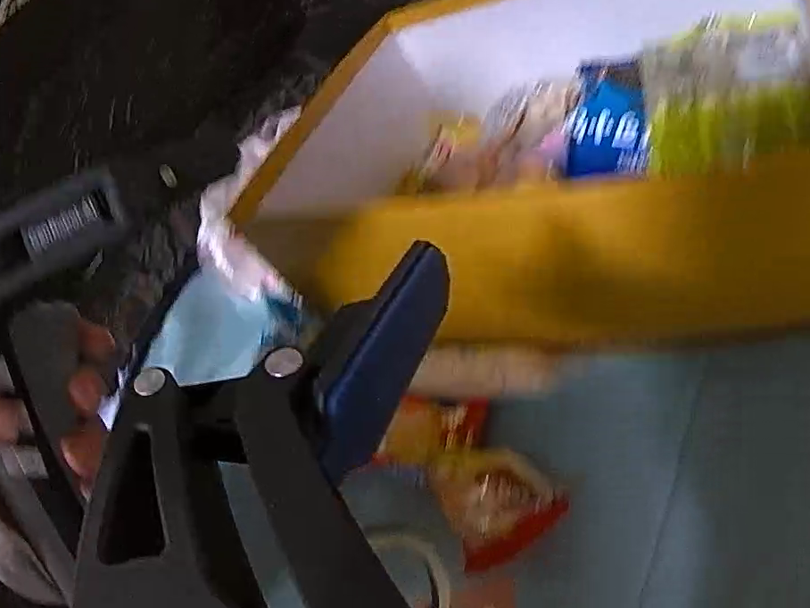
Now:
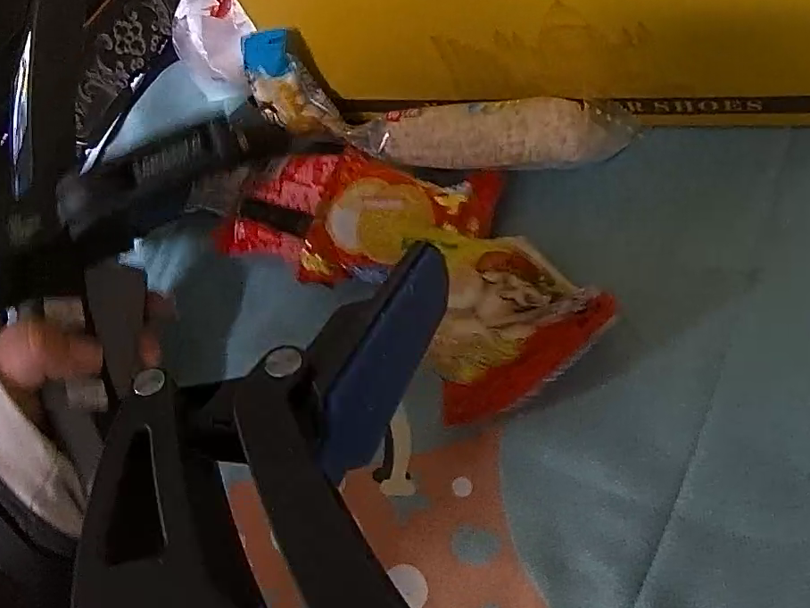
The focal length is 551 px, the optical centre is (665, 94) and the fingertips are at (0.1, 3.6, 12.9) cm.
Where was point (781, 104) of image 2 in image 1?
[697, 335]
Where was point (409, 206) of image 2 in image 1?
[421, 420]
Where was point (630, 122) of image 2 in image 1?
[580, 362]
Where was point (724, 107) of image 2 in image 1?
[652, 342]
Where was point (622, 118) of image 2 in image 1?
[574, 359]
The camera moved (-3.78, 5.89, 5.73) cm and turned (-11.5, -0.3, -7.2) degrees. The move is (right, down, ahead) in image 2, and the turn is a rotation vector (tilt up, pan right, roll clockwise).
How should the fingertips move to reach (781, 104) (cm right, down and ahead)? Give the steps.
In image 1: (697, 335)
Lens distortion: too large to triangulate
Estimated depth ≈ 19.1 cm
Right of the camera = (x − centre x) × depth ÷ focal length = (781 − 665) × 19.1 ÷ 551 = 4.0 cm
Down from the camera = (y − centre y) × depth ÷ focal length = (104 − 94) × 19.1 ÷ 551 = 0.3 cm
Offset = (right, down, depth) − fingertips = (4.0, 0.3, 19.1) − (0.1, 3.6, 12.9) = (3.9, -3.3, 6.2) cm
Between the fingers? no
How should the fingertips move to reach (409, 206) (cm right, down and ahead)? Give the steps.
In image 1: (421, 420)
Lens distortion: too large to triangulate
Estimated depth ≈ 17.9 cm
Right of the camera ≈ -9.2 cm
Down from the camera ≈ 4.0 cm
Offset = (right, down, depth) − fingertips = (-9.2, 4.0, 17.9) − (0.1, 3.6, 12.9) = (-9.3, 0.4, 5.0) cm
Between the fingers? no
